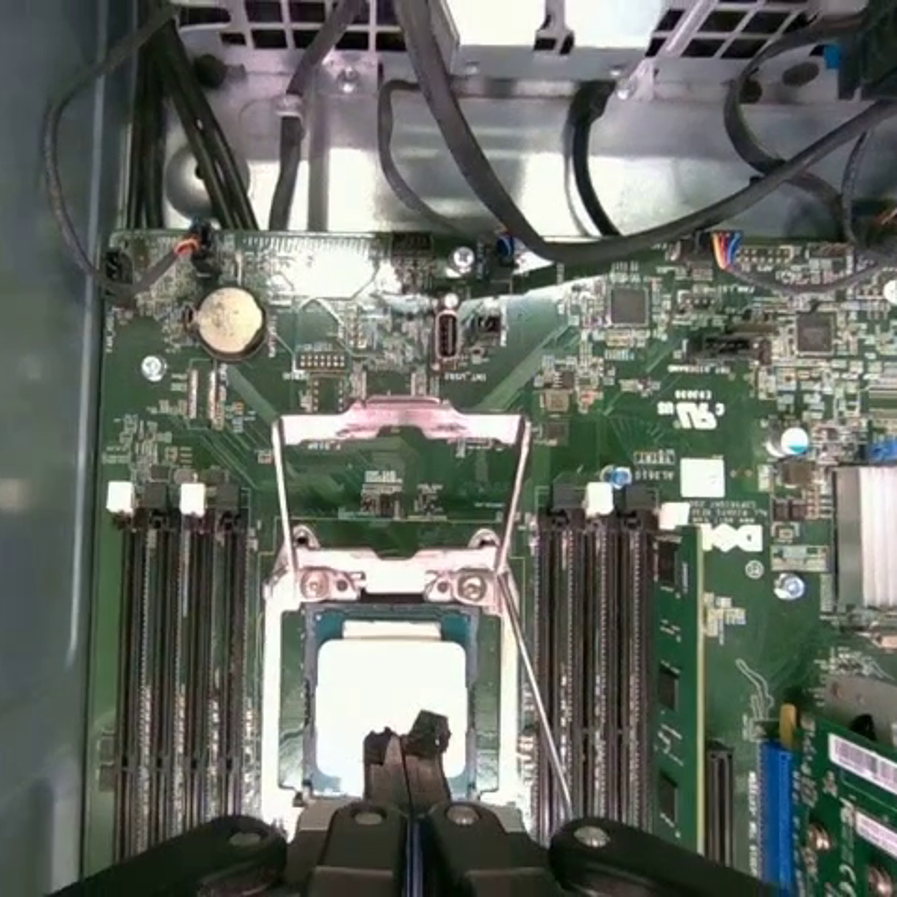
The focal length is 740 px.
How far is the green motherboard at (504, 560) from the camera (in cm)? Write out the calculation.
Physical size ≈ 22.6 cm
Edge pixels: (96, 549), (838, 569)
Apparent size = √((838 - 96)² + (569 - 549)²) = 742 px
Distance from the camera = focal length × physical size / apparent size = 740 × 22.6 / 742 = 22.5 cm
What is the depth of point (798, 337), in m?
0.229
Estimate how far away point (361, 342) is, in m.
0.230
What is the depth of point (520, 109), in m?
0.248
